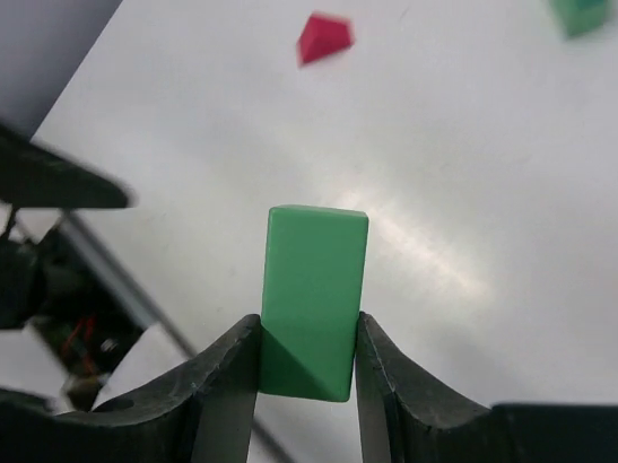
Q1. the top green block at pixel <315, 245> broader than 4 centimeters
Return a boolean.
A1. False

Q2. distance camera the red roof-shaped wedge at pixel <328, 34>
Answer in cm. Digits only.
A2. 43

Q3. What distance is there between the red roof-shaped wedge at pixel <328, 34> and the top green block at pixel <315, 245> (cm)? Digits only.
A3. 36

